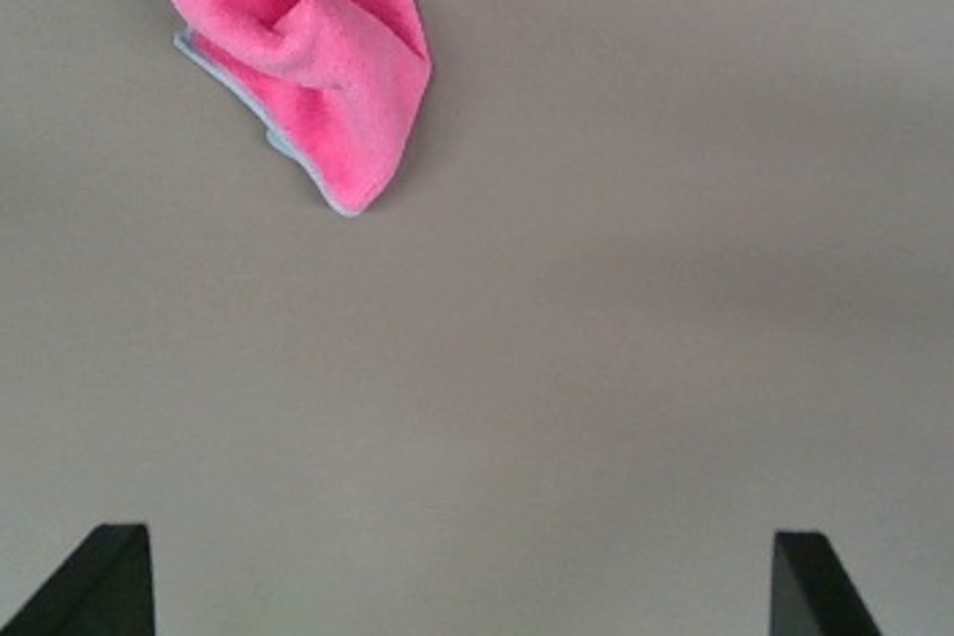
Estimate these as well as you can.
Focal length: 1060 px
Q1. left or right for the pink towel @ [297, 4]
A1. left

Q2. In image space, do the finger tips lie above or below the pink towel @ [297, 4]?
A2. below

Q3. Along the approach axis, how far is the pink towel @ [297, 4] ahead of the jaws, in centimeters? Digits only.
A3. 30.8

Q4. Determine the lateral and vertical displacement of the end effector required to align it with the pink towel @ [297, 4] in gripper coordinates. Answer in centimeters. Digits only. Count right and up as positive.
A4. -9.3, 9.8

